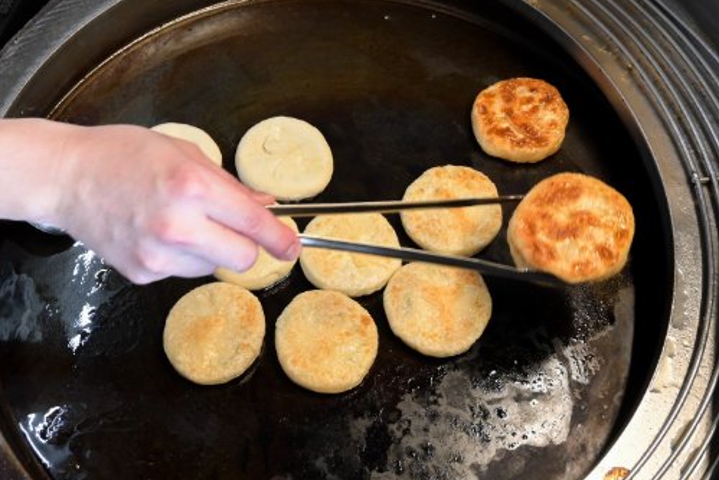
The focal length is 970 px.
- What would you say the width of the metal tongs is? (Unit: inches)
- 1.4 inches
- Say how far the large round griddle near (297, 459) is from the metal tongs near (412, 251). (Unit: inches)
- 6.0 inches
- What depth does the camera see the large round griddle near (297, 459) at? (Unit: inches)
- 24.4 inches
